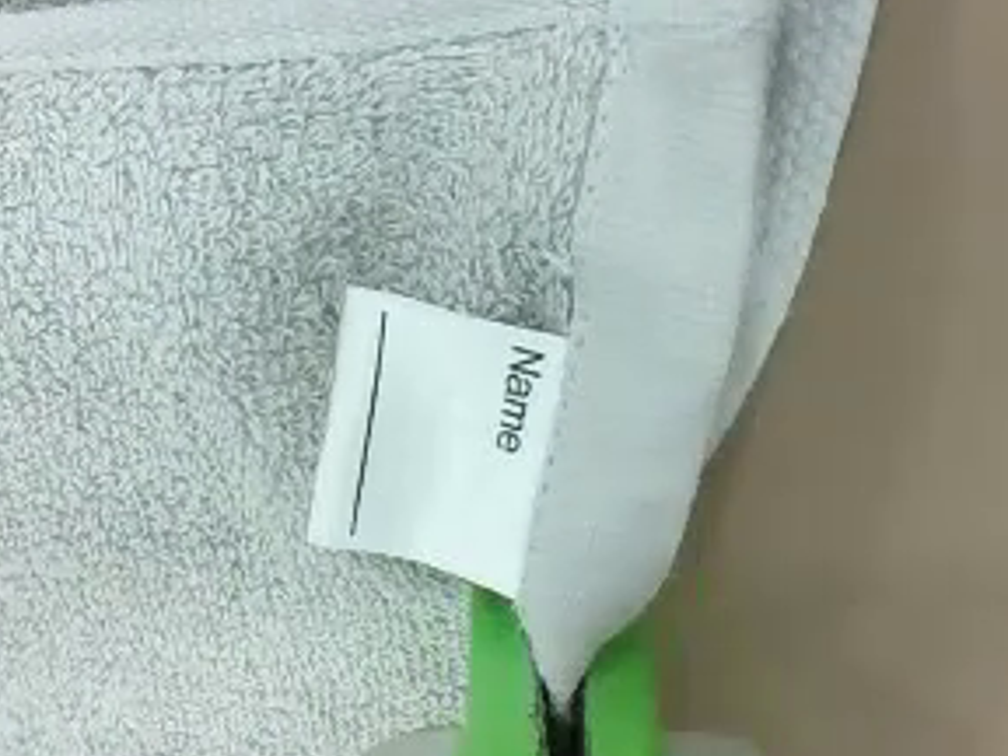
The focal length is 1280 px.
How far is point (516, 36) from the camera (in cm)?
12.3
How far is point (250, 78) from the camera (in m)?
0.133
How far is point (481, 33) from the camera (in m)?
0.124
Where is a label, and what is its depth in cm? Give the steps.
Pixel: (446, 400)
Edges: (330, 420), (543, 465)
Size in the image = √((543 − 330)² + (465 − 420)²) = 218 px
Actual size ≈ 2.4 cm
Depth = focal length × actual size ÷ size in the image = 1280 × 2.4 ÷ 218 = 14.1 cm
